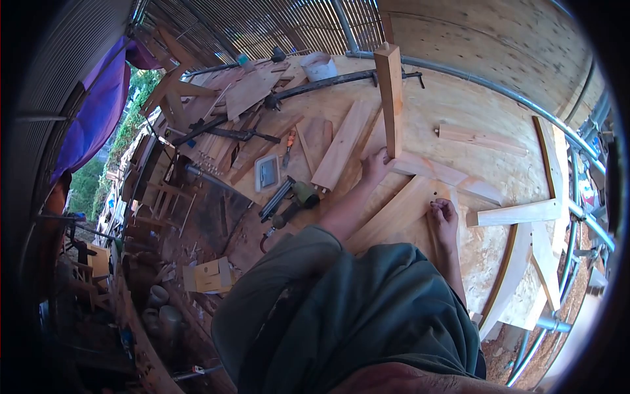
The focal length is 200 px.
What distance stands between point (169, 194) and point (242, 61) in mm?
1858

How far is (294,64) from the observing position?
1.103 meters

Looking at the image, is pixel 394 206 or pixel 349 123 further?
pixel 349 123

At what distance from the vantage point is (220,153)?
0.940 metres

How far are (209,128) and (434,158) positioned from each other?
1097 millimetres

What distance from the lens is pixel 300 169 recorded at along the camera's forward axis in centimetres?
81.1

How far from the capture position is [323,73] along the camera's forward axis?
0.830 meters

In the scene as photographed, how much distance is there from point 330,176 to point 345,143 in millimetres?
140

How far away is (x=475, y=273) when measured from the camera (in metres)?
0.433

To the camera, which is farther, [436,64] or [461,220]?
[436,64]

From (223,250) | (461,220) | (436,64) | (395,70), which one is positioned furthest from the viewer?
(223,250)

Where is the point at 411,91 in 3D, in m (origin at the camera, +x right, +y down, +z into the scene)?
(0.430, -0.424, 0.725)

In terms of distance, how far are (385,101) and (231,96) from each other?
91.0cm

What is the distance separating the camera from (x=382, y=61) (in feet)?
0.965

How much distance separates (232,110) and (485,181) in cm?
110.8

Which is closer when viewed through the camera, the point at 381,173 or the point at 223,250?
the point at 381,173

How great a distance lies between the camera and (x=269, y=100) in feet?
2.909

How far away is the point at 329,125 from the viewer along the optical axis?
80.3cm

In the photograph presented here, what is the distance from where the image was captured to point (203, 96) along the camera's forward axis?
1421 mm

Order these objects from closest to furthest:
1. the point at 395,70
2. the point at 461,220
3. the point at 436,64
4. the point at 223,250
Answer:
the point at 395,70, the point at 461,220, the point at 436,64, the point at 223,250

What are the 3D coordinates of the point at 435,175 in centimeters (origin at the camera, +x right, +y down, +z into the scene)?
(39.5, -4.3, 55.9)

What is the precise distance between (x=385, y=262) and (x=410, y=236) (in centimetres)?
36.4

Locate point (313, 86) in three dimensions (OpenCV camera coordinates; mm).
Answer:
(7, -474, 845)
